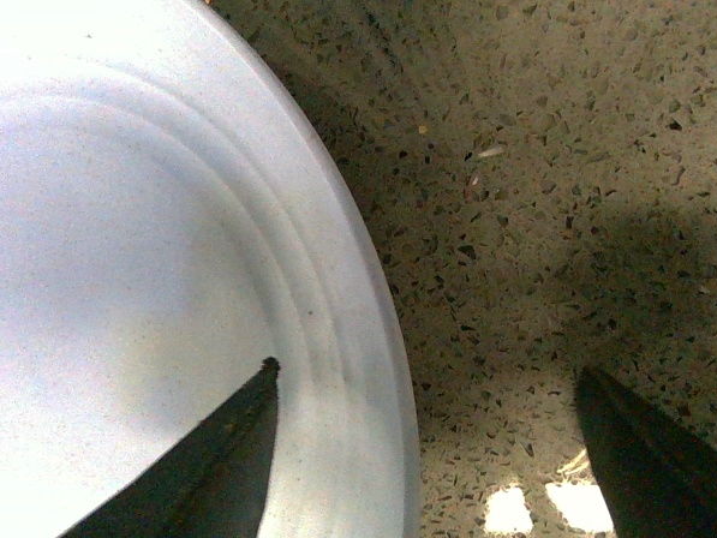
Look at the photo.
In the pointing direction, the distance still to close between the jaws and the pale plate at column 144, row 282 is 0.024 metres.
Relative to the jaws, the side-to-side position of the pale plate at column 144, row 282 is 0.067 metres left.
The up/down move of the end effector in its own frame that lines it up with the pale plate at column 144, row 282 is 0.010 metres up.
